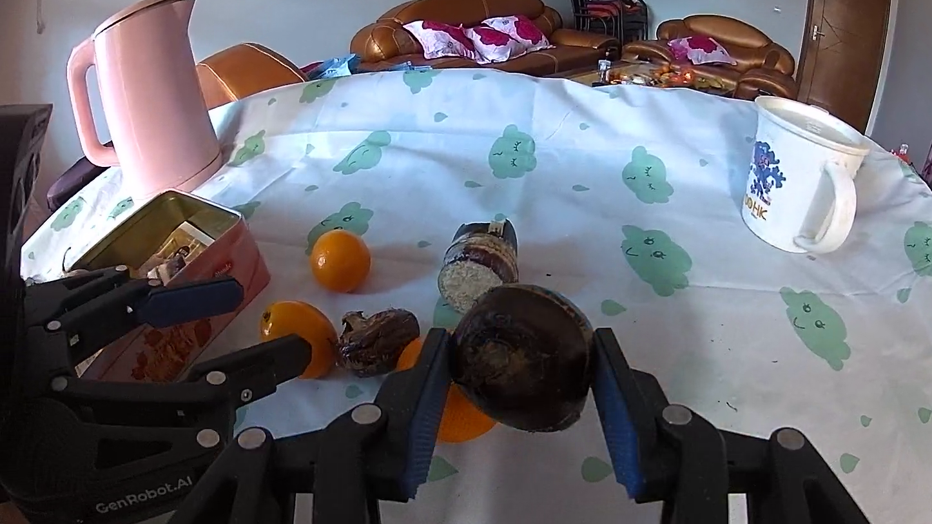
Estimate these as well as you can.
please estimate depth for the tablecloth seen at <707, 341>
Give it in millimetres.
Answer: 184 mm
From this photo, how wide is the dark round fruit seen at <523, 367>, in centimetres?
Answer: 4.2 cm
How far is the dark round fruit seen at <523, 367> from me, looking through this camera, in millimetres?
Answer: 102 mm
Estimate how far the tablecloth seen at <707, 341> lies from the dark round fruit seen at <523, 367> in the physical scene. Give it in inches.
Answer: 5.1 in
